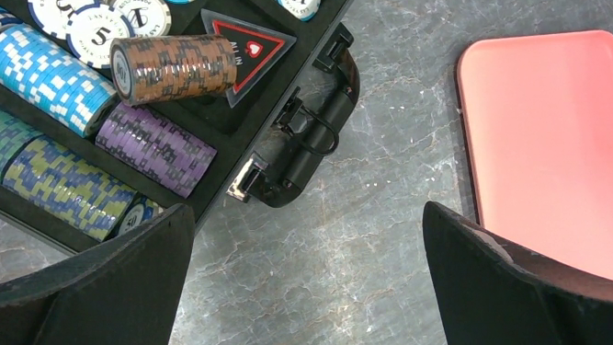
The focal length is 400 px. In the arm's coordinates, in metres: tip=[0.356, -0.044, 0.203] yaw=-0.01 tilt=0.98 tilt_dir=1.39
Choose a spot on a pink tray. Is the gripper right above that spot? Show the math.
Pink tray: pixel (544, 83)
Spot straight below the gripper: (254, 201)
Gap right in the image ≈ 0.313 m
Gap up in the image ≈ 0.122 m
Image right, in the arm's axes = (cos(yaw), sin(yaw)) = (cos(-0.01), sin(-0.01)) = (1.000, -0.010)
Image up, in the arm's axes = (-sin(yaw), cos(yaw)) = (0.010, 1.000)
Move = gap right × image right + gap up × image up = 0.313 × (1.000, -0.010) + 0.122 × (0.010, 1.000) = (0.314, 0.119) m
Goal = tip + move = (0.356, -0.044) + (0.314, 0.119) = (0.670, 0.075) m
Distance to move = √(0.314² + 0.119²) = 0.336 m
Lined up (within 0.02 m)? 0.336 ≥ 0.02, so no
